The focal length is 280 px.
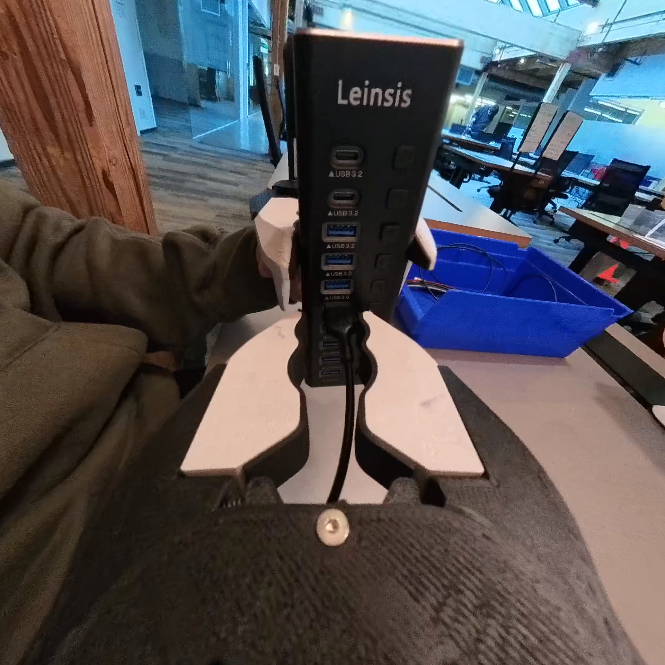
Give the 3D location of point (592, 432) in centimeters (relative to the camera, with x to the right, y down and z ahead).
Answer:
(31.2, 12.0, 33.6)

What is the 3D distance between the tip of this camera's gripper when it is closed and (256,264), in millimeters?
141

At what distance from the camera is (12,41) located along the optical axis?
18.12 inches

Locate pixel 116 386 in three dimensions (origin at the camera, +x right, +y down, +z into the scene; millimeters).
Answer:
(-170, 42, 219)

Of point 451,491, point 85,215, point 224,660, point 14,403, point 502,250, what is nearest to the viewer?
point 224,660

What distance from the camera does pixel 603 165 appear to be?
4.82 meters

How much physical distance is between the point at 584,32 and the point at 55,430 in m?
8.41

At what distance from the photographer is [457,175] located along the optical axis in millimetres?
3713

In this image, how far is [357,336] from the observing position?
0.13 metres

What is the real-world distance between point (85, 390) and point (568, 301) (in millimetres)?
616

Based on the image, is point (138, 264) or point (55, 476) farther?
point (138, 264)

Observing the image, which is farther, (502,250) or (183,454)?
(502,250)

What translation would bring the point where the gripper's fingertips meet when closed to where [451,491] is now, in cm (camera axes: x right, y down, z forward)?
(2.5, 4.2, -8.5)

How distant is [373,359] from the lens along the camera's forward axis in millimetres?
97

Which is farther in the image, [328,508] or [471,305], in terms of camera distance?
[471,305]

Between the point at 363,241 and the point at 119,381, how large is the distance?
22.4 centimetres

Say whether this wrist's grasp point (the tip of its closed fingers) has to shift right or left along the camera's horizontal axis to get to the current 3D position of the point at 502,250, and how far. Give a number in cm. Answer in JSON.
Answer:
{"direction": "right", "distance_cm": 32.0}

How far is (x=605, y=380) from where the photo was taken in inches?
16.57

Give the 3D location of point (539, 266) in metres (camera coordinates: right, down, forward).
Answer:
(0.379, -0.121, 0.510)

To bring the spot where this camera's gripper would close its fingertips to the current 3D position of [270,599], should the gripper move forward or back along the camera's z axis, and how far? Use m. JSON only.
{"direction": "back", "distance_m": 0.103}

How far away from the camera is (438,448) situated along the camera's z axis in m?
0.07

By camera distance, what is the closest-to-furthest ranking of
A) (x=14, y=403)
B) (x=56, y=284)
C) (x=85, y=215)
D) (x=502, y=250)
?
(x=14, y=403)
(x=56, y=284)
(x=502, y=250)
(x=85, y=215)

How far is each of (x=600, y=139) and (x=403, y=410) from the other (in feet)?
25.07

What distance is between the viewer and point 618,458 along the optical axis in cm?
31.1

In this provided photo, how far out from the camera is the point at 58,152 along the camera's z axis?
0.56m

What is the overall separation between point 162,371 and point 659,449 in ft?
1.95

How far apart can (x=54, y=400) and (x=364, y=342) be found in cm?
19.6
